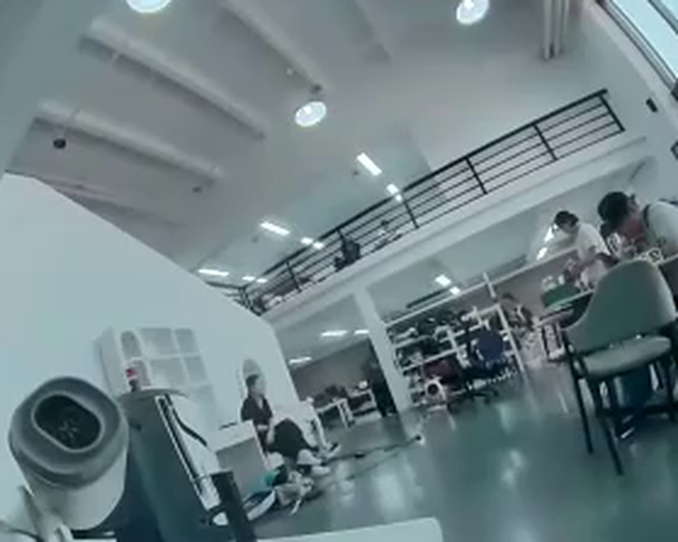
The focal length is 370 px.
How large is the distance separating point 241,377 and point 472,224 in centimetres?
424.3

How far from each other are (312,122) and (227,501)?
6.005 meters

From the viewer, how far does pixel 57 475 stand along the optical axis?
0.144 metres

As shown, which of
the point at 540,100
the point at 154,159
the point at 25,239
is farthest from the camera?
the point at 154,159

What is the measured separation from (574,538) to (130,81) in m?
7.296

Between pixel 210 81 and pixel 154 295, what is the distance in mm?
4278

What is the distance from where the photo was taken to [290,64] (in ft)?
20.275

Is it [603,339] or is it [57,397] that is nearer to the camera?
[57,397]

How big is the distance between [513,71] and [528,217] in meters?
2.626

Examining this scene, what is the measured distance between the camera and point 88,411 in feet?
0.591

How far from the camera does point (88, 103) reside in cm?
532.2

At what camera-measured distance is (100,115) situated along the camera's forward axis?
5.619m

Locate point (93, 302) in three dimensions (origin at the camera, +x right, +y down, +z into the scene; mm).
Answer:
(-2168, 175, 2877)

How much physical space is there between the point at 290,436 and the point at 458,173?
16.724 ft

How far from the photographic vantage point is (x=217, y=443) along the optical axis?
2662mm

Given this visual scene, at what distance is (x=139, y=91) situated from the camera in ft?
18.563

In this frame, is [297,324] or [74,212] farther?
[297,324]

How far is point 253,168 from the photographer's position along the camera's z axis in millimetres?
7917

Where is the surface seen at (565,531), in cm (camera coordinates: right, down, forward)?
(81.6, 82.1, 95.7)

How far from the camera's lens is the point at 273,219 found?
27.561ft

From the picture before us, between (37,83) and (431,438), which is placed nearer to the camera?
(37,83)

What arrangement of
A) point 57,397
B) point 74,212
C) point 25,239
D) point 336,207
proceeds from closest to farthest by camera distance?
point 57,397, point 25,239, point 74,212, point 336,207

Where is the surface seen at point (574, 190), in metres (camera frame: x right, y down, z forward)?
(3.635, -1.400, 5.510)
